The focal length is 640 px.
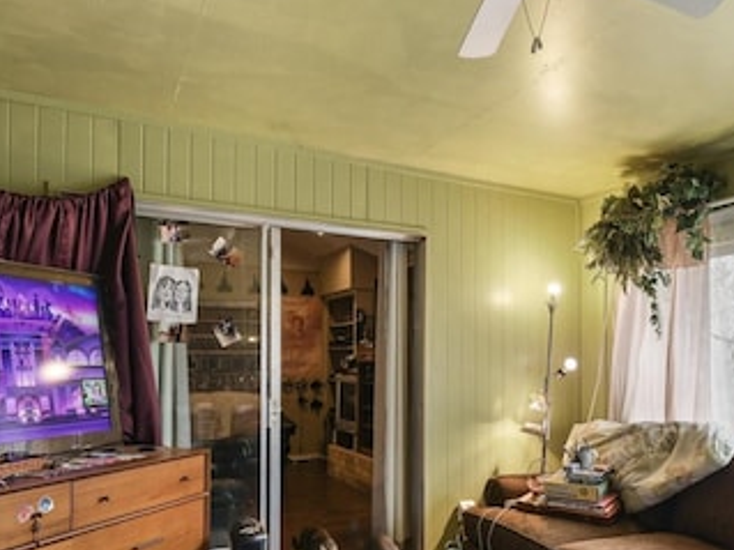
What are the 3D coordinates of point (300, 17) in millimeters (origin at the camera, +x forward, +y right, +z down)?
(2319, -180, -818)

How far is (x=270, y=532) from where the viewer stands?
3425mm

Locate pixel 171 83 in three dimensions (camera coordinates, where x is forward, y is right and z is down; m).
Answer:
(2.99, -0.74, -0.75)

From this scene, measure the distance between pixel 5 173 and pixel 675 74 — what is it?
9.13ft

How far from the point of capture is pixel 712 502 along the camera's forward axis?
8.39 feet

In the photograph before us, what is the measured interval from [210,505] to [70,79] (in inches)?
74.6

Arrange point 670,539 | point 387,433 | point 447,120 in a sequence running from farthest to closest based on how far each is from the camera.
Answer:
point 387,433
point 447,120
point 670,539

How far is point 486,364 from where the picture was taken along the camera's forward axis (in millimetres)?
3881

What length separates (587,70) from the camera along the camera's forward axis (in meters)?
2.48

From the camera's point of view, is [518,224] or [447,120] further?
[518,224]

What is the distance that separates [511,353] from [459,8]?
2332 mm

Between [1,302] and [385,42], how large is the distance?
1691 millimetres

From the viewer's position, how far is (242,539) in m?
2.94

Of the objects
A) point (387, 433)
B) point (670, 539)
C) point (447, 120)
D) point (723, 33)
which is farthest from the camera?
point (387, 433)

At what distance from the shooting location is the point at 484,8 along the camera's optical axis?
1.75 m

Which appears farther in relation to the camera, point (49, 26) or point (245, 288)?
point (245, 288)

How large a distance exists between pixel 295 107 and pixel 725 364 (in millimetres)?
2410

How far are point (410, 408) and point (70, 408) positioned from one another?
1725 millimetres

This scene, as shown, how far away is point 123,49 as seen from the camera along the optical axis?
2.70 m

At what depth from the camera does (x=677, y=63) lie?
2.36m

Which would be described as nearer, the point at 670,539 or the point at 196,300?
the point at 670,539

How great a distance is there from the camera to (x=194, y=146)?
347 centimetres

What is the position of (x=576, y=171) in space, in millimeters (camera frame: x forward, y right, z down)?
(3735, 1247, -610)
